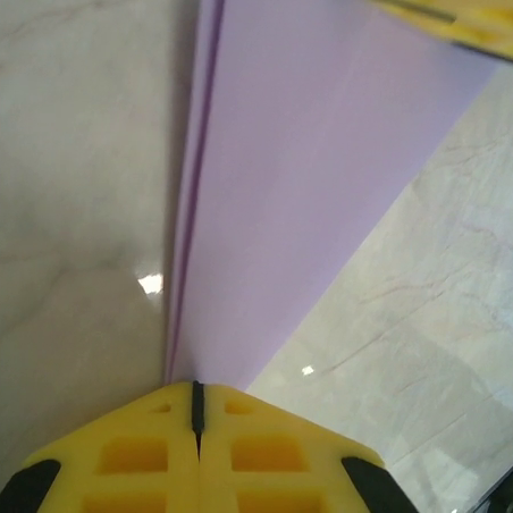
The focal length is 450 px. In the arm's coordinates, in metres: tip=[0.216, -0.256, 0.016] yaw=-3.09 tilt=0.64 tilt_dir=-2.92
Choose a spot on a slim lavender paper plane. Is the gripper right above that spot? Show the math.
Slim lavender paper plane: pixel (326, 103)
Spot straight below the gripper: (190, 403)
Error right in the picture ≈ 0.033 m
Error up in the picture ≈ 0.059 m
Picture right, in the arm's axes = (cos(yaw), sin(yaw)) = (cos(-3.09), sin(-3.09)) = (-0.999, -0.052)
Picture up, in the arm's axes = (-sin(yaw), cos(yaw)) = (0.052, -0.999)
Move = error right · picture right + error up · picture up = 0.033 · (-0.999, -0.052) + 0.059 · (0.052, -0.999) = (-0.030, -0.061) m
Target = tip + move = (0.216, -0.256) + (-0.030, -0.061) = (0.186, -0.317) m
Length of the move = √((-0.030)² + (-0.061)²) = 0.068 m
Lined up (within 0.02 m)? 0.068 ≥ 0.02, so no
